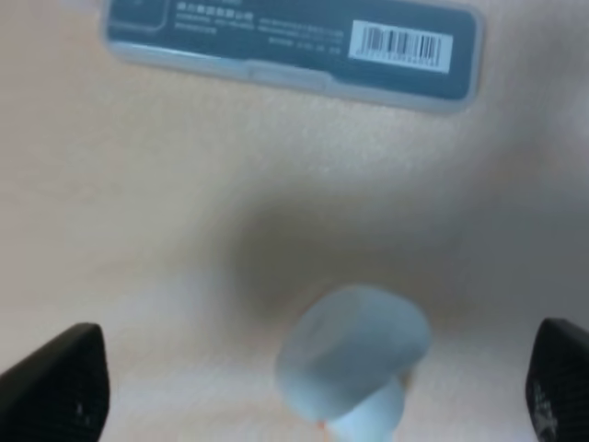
At what distance from the camera does pixel (48,37) appear? [millimetres] Answer in a sentence.
=> The depth is 202 mm.
Tell me the distance from the viewpoint to pixel (42,37). [millimetres] Tell me briefly.
=> Maybe 202 mm.
how far away is pixel (40,325) from the camera in this shot
[millimetres] Answer in a sentence.
=> It's roughly 182 mm from the lens.
Now find how far pixel (42,37) is from pixel (40,325). [millimetres] Tell me briefly.
=> approx 102 mm
